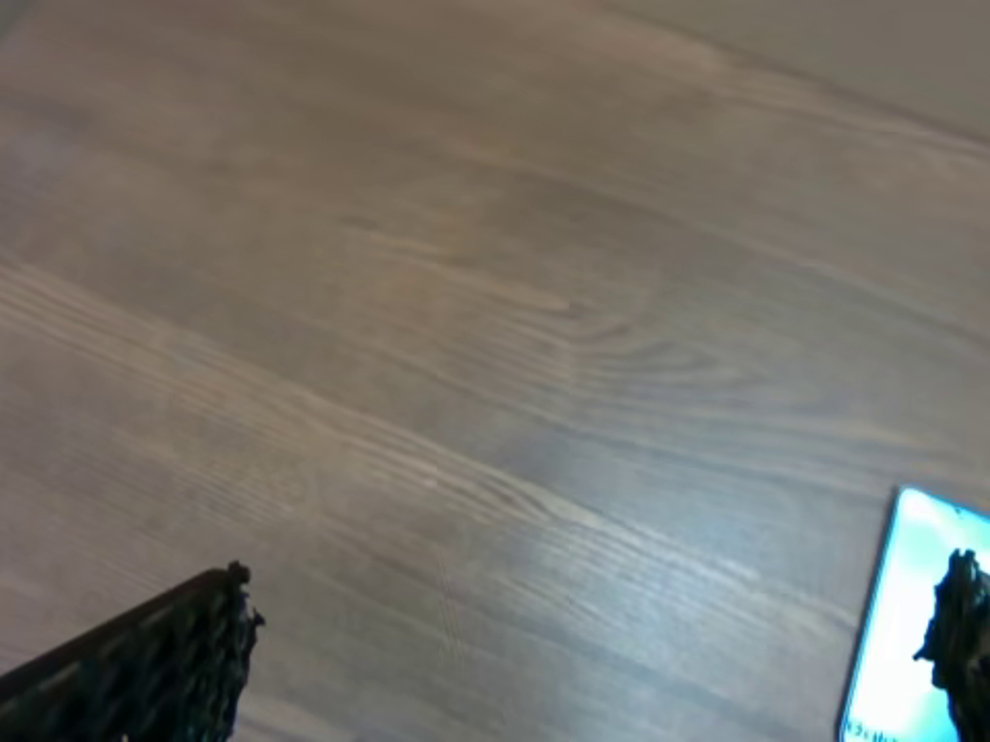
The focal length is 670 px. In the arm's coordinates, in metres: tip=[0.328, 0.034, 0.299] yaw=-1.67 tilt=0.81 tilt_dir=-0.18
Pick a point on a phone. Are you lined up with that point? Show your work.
Phone: pixel (896, 707)
Going straight down, the gripper lands at: (523, 615)
Gap right in the image ≈ 0.211 m
Gap up in the image ≈ -0.049 m
Image right, in the arm's axes = (cos(yaw), sin(yaw)) = (cos(-1.67), sin(-1.67)) = (-0.099, -0.995)
Image up, in the arm's axes = (-sin(yaw), cos(yaw)) = (0.995, -0.099)
Move = gap right × image right + gap up × image up = 0.211 × (-0.099, -0.995) + (-0.049) × (0.995, -0.099) = (-0.070, -0.205) m
Goal = tip + move = (0.328, 0.034) + (-0.070, -0.205) = (0.258, -0.171) m
Length of the move = √((-0.070)² + (-0.205)²) = 0.217 m
Lined up (within 0.02 m)? 0.217 ≥ 0.02, so no
